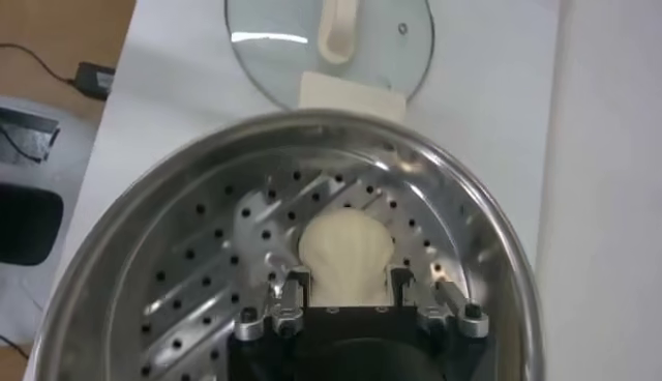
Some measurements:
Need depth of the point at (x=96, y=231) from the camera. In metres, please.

approximately 0.183 metres

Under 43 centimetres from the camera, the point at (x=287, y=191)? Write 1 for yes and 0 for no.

1

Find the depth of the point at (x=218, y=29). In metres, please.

approximately 0.421 metres

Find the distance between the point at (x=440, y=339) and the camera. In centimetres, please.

approximately 14.9 centimetres

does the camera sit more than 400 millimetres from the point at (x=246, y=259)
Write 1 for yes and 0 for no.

0

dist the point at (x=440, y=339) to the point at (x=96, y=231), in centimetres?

approximately 18.4 centimetres

